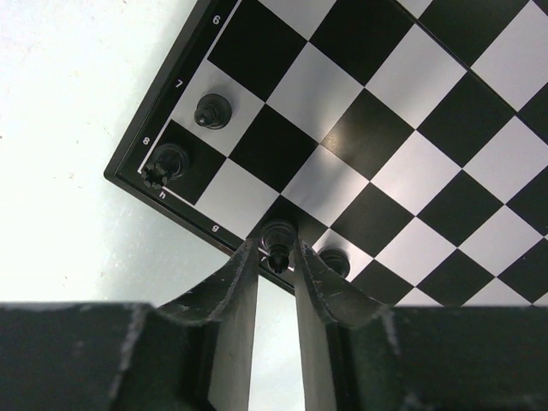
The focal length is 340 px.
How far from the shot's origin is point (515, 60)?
0.142 m

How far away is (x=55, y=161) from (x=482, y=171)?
22.3 cm

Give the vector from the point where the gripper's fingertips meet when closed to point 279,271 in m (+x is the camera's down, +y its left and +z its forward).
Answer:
(0.012, -0.002, 0.003)

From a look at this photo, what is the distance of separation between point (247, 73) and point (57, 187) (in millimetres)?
127

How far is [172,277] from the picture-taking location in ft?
0.686

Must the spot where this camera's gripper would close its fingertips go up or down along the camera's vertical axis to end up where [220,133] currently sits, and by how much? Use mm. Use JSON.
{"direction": "up", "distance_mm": 52}

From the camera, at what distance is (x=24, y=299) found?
8.64 inches

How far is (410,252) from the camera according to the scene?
0.591 feet

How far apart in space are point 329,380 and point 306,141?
117 mm

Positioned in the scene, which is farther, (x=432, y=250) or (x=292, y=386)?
(x=292, y=386)

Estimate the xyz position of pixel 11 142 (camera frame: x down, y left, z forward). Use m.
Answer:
(-0.035, 0.143, 0.178)

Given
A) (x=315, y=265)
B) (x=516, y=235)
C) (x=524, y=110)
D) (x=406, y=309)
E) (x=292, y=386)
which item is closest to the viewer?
(x=406, y=309)

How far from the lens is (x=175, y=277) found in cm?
20.9

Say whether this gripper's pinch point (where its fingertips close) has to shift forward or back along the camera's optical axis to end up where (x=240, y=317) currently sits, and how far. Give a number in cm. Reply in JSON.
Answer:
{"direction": "back", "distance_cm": 7.0}

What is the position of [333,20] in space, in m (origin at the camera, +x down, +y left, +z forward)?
(-0.078, -0.023, 0.138)

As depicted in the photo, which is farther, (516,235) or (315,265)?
(516,235)

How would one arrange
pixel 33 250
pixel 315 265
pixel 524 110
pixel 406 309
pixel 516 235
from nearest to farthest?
1. pixel 406 309
2. pixel 315 265
3. pixel 524 110
4. pixel 516 235
5. pixel 33 250

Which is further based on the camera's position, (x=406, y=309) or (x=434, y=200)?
(x=434, y=200)

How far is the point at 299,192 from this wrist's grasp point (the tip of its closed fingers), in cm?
3.3

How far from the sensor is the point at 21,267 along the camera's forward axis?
210 mm

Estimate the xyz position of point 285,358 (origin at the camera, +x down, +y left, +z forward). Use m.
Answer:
(0.105, -0.005, 0.232)

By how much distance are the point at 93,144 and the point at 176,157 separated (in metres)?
0.056

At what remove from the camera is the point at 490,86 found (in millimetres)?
146

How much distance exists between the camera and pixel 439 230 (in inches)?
6.88

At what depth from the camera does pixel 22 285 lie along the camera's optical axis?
215 millimetres

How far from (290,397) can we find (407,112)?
0.215 metres

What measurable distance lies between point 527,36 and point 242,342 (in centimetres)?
16.4
